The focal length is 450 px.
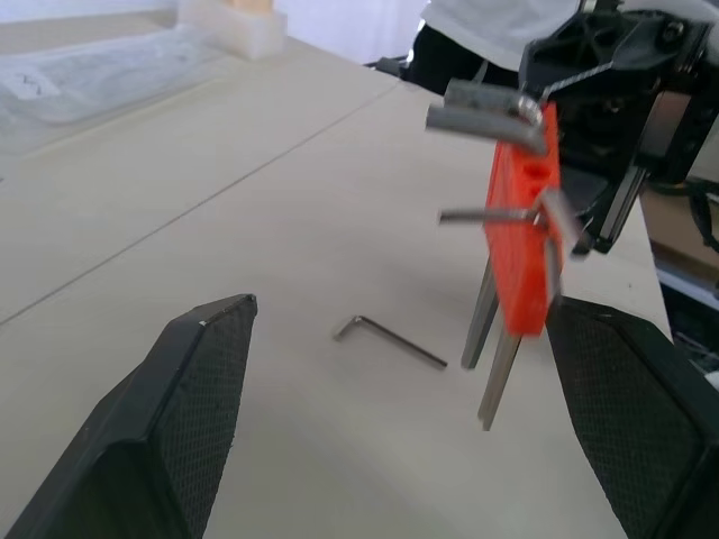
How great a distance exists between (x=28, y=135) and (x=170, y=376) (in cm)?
40.8

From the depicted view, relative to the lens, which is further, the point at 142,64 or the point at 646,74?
the point at 142,64

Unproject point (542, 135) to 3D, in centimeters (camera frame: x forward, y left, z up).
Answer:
(8.5, -3.5, 2.7)

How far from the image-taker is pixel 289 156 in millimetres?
434

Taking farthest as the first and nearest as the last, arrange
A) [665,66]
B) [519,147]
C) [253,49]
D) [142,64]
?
[253,49] → [142,64] → [665,66] → [519,147]

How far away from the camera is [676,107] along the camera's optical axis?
13.4 cm

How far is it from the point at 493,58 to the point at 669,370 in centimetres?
81.5

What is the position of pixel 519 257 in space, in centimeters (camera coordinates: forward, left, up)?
(7.5, -2.7, 0.3)

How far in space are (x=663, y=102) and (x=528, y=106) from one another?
0.082 m

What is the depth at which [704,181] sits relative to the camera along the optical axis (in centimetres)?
15.0

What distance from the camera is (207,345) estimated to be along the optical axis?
2.89 inches

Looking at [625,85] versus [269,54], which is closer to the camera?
[625,85]

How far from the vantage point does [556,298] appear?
0.070 meters

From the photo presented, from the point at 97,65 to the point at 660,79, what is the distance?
1.525 feet

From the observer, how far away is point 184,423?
6.4 centimetres

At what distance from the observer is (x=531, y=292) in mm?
70

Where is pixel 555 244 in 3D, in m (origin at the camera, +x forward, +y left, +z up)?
(0.071, -0.032, 0.005)

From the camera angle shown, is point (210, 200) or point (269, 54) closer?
point (210, 200)

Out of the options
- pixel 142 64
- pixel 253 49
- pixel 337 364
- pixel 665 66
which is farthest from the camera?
pixel 253 49

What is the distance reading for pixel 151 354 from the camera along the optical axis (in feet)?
0.225

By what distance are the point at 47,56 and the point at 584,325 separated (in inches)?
19.20

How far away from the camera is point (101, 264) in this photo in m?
0.271

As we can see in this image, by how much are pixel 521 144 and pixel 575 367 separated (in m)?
0.045
